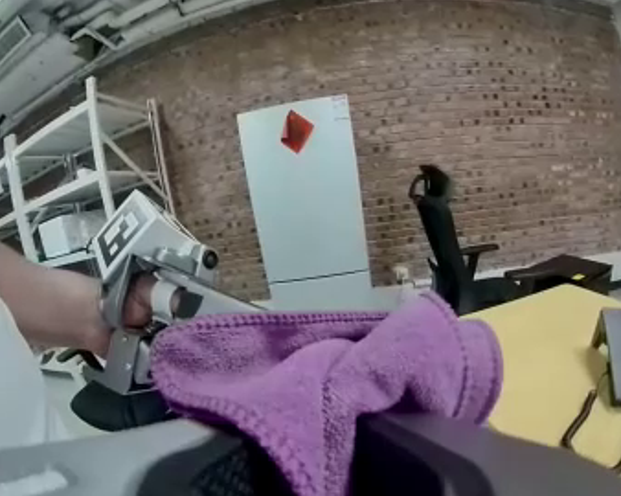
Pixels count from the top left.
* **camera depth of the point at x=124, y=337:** 0.6 feet
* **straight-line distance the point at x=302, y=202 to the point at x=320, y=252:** 0.8 feet
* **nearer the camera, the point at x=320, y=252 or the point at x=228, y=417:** the point at x=228, y=417
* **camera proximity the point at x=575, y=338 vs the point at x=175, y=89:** the point at x=575, y=338
